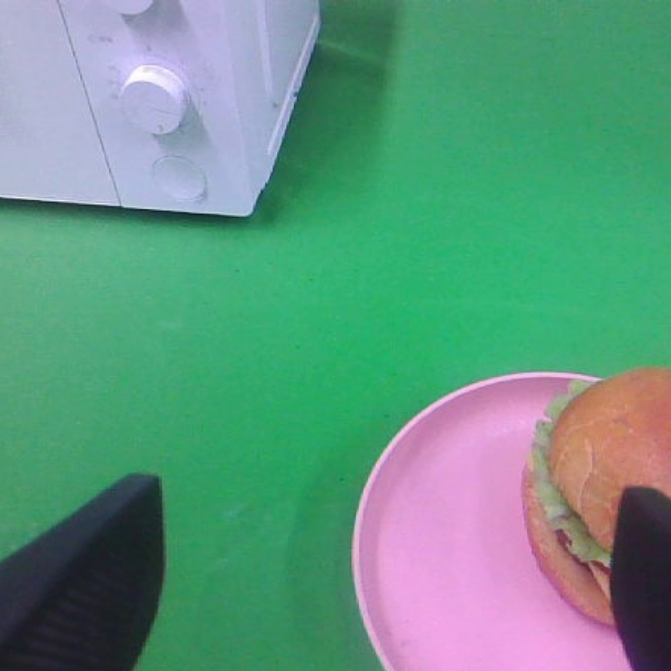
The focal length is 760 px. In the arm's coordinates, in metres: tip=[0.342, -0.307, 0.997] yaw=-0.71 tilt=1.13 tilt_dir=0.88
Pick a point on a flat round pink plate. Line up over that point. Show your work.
Flat round pink plate: at (473, 592)
Where the gripper would land: below the picture
Gap right in the picture ≈ 0.035 m
Gap up in the picture ≈ 0.103 m
Picture right, in the arm's axes = (cos(yaw), sin(yaw)) = (cos(-0.71), sin(-0.71)) = (0.758, -0.652)
Picture up, in the arm's axes = (-sin(yaw), cos(yaw)) = (0.652, 0.758)
Move = gap right × picture right + gap up × picture up = 0.035 × (0.758, -0.652) + 0.103 × (0.652, 0.758) = (0.094, 0.055) m
New position = tip + move = (0.342, -0.307) + (0.094, 0.055) = (0.436, -0.252) m
Distance to move = √(0.094² + 0.055²) = 0.109 m
Lined up before moving (within 0.02 m)? 0.109 ≥ 0.02, so no
